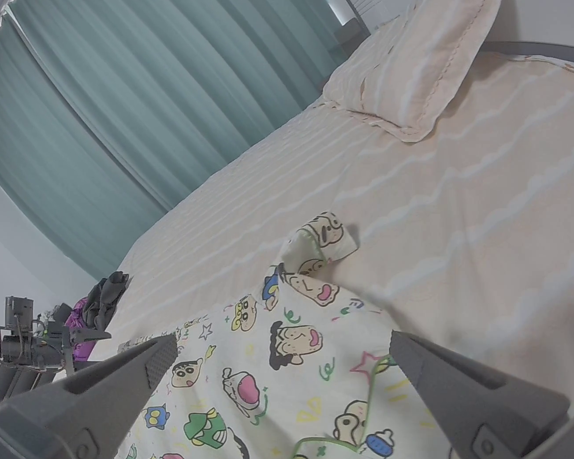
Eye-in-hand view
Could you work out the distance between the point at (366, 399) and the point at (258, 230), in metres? About 0.328m.
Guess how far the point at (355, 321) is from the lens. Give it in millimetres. About 144mm.
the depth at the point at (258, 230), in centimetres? About 41.2cm.
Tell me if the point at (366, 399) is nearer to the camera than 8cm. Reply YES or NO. NO.
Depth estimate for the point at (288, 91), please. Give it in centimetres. About 129.7cm.
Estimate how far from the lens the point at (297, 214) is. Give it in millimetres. About 365mm.
